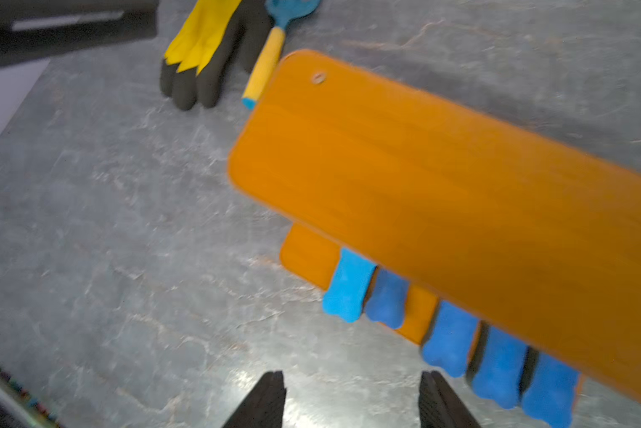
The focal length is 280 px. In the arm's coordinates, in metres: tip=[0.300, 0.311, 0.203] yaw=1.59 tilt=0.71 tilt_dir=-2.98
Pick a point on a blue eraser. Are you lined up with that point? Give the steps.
Blue eraser: at (343, 301)
Going straight down, the gripper lands at: (374, 333)
Error right in the image ≈ -0.026 m
Error up in the image ≈ 0.028 m
Image right, in the arm's axes = (cos(yaw), sin(yaw)) = (cos(1.59), sin(1.59)) = (-0.019, 1.000)
Image up, in the arm's axes = (-sin(yaw), cos(yaw)) = (-1.000, -0.019)
Move = error right × image right + error up × image up = -0.026 × (-0.019, 1.000) + 0.028 × (-1.000, -0.019) = (-0.028, -0.027) m
Target = tip + move = (0.300, 0.311) + (-0.028, -0.027) = (0.272, 0.284) m
Distance to move = √((-0.028)² + (-0.027)²) = 0.039 m
Lined up (within 0.02 m)? 0.039 ≥ 0.02, so no
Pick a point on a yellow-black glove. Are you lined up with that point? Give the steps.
Yellow-black glove: at (227, 20)
Going straight down, the gripper lands at: (374, 333)
Error right in the image ≈ -0.172 m
Error up in the image ≈ 0.336 m
Image right, in the arm's axes = (cos(yaw), sin(yaw)) = (cos(1.59), sin(1.59)) = (-0.019, 1.000)
Image up, in the arm's axes = (-sin(yaw), cos(yaw)) = (-1.000, -0.019)
Move = error right × image right + error up × image up = -0.172 × (-0.019, 1.000) + 0.336 × (-1.000, -0.019) = (-0.333, -0.178) m
Target = tip + move = (0.300, 0.311) + (-0.333, -0.178) = (-0.033, 0.133) m
Distance to move = √((-0.333)² + (-0.178)²) = 0.378 m
Lined up (within 0.02 m)? 0.378 ≥ 0.02, so no
